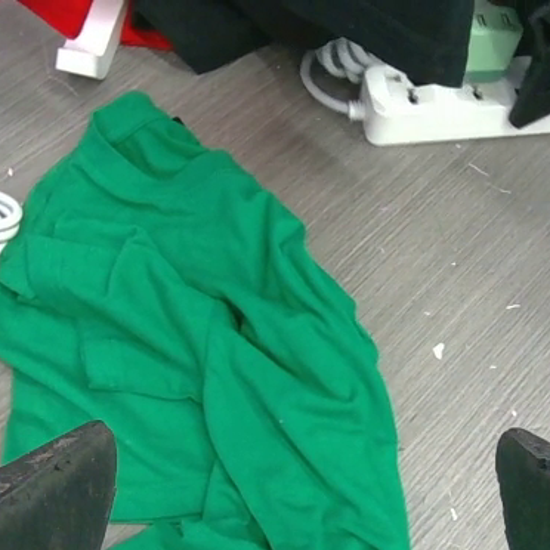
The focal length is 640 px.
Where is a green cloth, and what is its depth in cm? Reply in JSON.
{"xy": [178, 331], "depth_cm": 38.6}
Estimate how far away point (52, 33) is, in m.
0.489
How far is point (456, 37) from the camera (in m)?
0.313
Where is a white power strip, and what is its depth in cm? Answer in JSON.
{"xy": [413, 114], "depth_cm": 45.0}
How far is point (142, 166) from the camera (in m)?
0.424
